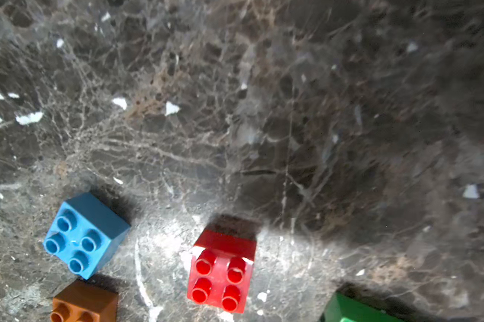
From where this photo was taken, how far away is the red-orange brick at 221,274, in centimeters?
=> 12.9 centimeters
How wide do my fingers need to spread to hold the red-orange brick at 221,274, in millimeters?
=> 30 millimeters
